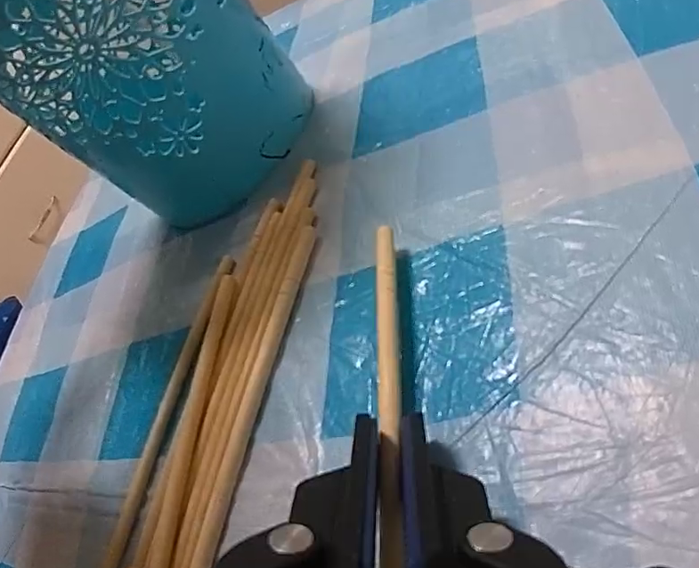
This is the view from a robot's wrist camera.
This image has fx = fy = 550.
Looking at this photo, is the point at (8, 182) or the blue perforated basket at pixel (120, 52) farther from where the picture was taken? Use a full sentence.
Between the point at (8, 182) and the blue perforated basket at pixel (120, 52), the greater distance from the camera belongs to the point at (8, 182).

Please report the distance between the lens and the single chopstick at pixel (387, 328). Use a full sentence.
As far as I can tell, the single chopstick at pixel (387, 328) is 14.4 cm from the camera.

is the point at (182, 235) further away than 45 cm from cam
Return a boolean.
False

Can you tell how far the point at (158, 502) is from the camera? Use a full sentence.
The camera is separated from the point at (158, 502) by 16.2 cm.

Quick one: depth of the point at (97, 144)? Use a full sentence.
In camera coordinates, the point at (97, 144) has a depth of 20.5 cm.

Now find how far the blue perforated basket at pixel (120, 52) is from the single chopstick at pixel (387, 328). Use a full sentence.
The Euclidean distance from the single chopstick at pixel (387, 328) to the blue perforated basket at pixel (120, 52) measures 14.1 cm.

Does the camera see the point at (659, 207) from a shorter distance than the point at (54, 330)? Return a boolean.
True

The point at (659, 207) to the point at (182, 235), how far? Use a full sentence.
Between the point at (659, 207) and the point at (182, 235), the distance is 20.8 cm.

